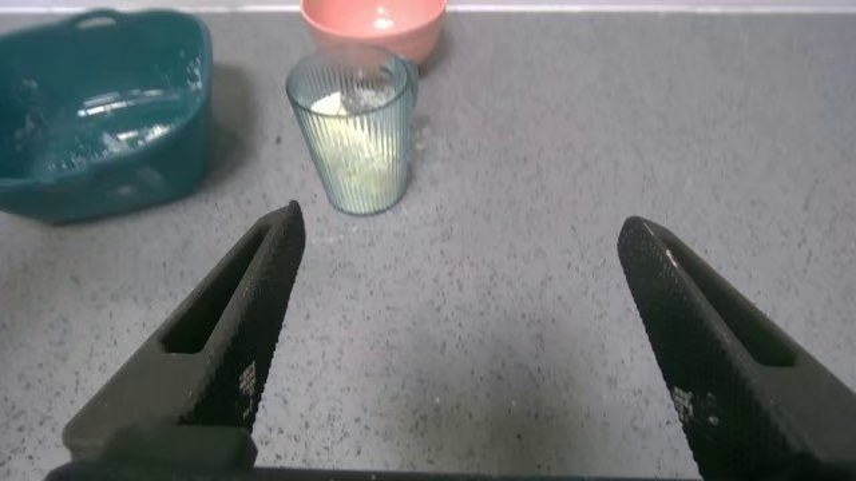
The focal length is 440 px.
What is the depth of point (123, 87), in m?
0.43
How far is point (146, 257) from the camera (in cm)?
34.2
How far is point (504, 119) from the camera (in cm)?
43.5
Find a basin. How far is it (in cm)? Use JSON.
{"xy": [54, 187], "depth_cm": 29.5}
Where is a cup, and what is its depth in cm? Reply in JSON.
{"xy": [352, 131], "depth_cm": 28.9}
